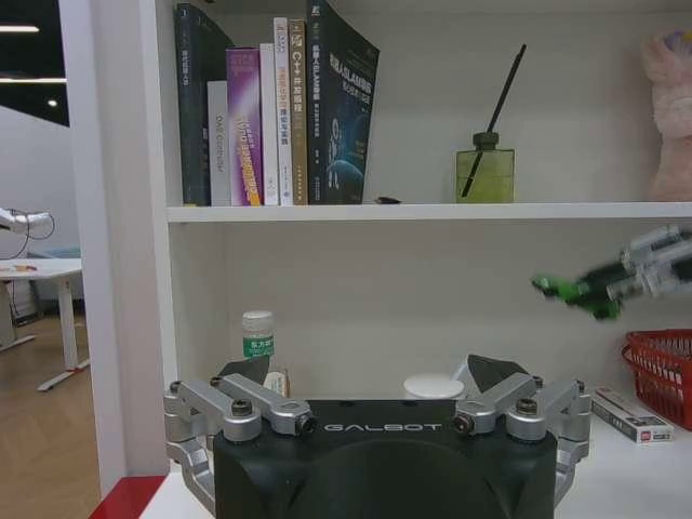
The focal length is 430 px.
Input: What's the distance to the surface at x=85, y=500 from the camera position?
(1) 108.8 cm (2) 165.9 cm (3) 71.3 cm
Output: 2
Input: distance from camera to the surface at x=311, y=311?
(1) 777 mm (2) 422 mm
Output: 1
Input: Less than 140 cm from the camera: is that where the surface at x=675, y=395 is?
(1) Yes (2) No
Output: 1
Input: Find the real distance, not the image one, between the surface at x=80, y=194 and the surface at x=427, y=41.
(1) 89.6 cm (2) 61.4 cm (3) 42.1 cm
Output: 2
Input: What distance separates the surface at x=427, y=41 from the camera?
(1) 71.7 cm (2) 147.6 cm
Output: 1
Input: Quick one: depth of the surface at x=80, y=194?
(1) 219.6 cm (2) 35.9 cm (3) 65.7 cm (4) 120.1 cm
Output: 3
